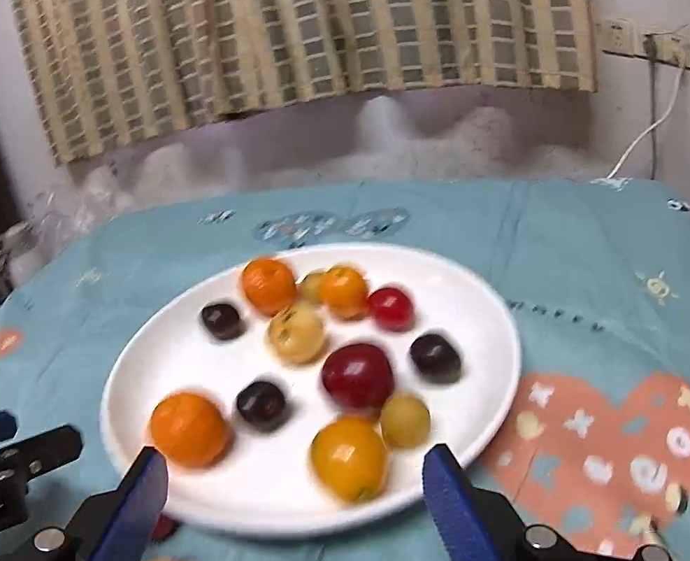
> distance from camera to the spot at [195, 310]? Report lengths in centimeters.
Around 32.8 centimeters
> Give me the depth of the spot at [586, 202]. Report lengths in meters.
Around 0.440 meters
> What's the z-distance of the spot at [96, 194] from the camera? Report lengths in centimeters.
Around 118.6 centimeters
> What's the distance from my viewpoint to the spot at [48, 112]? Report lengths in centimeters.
Around 101.0 centimeters
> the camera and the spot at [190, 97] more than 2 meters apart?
No
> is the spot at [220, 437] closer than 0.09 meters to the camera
No
